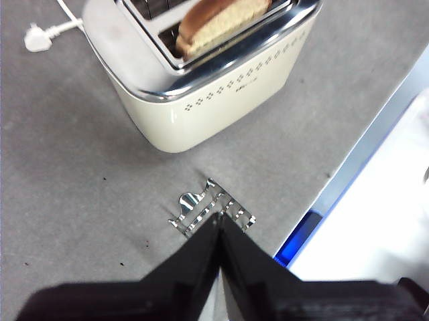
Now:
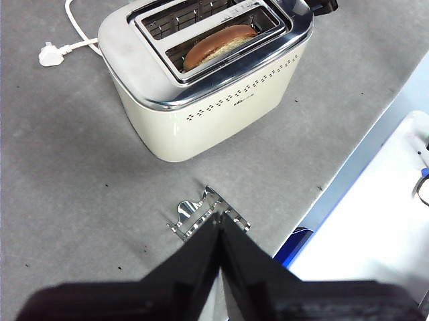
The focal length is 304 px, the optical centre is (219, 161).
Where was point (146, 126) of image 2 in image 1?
[141, 117]
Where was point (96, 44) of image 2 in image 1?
[83, 26]
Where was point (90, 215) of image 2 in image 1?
[88, 210]
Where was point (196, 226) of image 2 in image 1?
[199, 218]
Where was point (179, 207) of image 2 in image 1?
[182, 199]
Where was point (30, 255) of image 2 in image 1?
[29, 253]
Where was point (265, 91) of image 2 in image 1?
[270, 74]
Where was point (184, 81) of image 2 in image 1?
[180, 68]
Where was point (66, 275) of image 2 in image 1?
[67, 272]
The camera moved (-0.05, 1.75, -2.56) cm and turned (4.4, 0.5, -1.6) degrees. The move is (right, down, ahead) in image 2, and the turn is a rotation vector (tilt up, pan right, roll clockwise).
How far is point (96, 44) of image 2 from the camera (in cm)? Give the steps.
In image 1: (83, 26)
Lens distortion: small
Corrected for the turn = (83, 26) rotated by (-4.4, -0.5, 1.6) degrees = (87, 49)
Shift in x = 87 - 96 = -9 px, too small to triangulate
Depth ≈ 54.9 cm
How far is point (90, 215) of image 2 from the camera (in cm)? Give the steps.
In image 1: (88, 210)
Lens distortion: small
Corrected for the turn = (88, 210) rotated by (-4.4, -0.5, 1.6) degrees = (81, 231)
Shift in y = 231 - 215 = 16 px
Pixels from centre = 231 - 161 = 70 px
Depth = (focal length * move down - pixels from centre * move ahead) / shift = (304 * 1.75 - 70 * (-2.56)) / 16 = (532 - (-179.2)) / 16 = 711.2 / 16 = 44.5 cm
